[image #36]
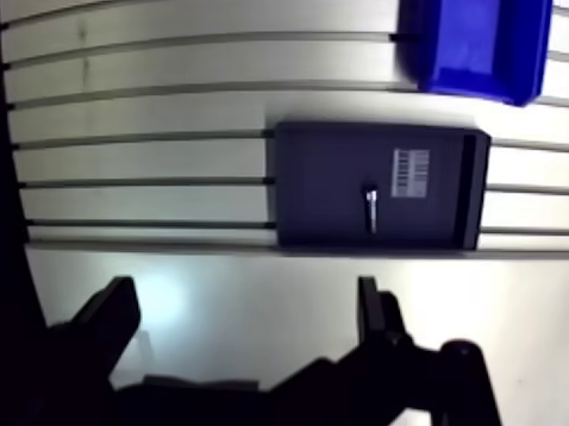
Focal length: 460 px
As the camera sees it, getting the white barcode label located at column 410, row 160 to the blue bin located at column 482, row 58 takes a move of 7.2 centimeters to the right, 10.1 centimeters up and 3.8 centimeters back.
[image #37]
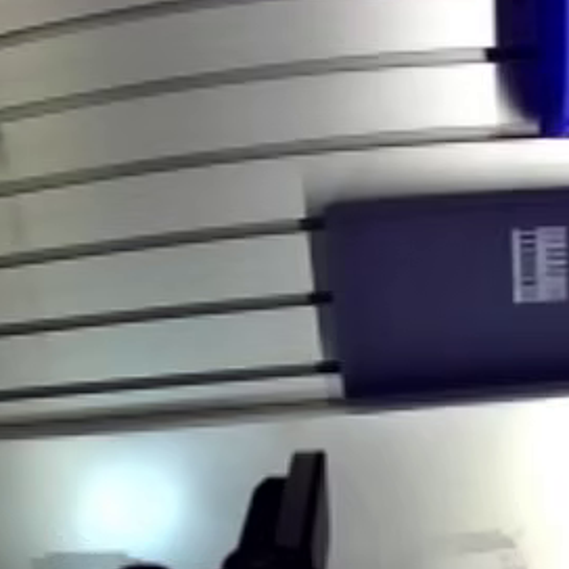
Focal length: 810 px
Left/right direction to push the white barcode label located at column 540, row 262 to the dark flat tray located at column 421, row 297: left.
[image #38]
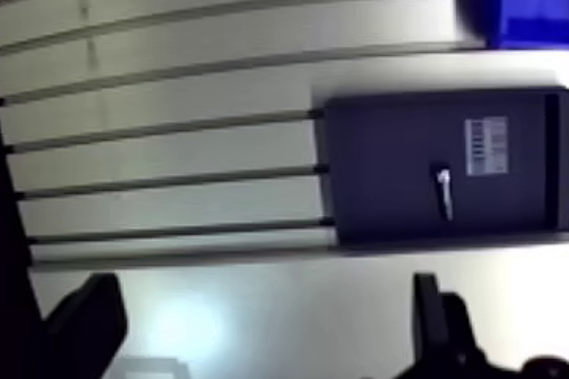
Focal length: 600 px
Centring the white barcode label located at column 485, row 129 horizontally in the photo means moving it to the left.
